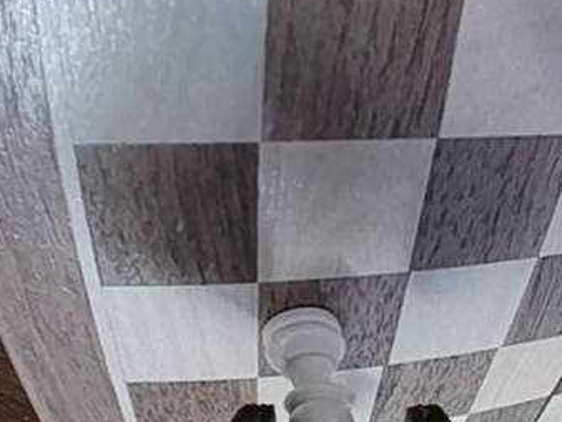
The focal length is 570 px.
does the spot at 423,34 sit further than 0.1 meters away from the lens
no
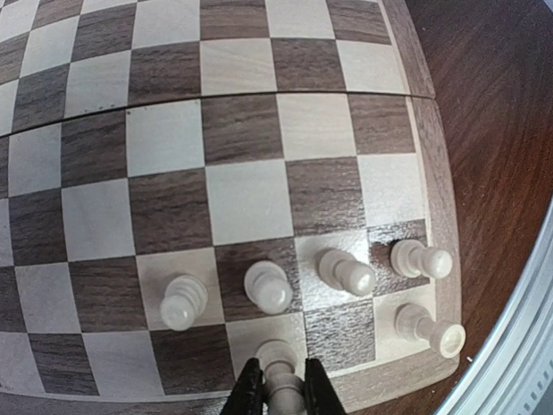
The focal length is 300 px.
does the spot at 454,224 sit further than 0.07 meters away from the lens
yes
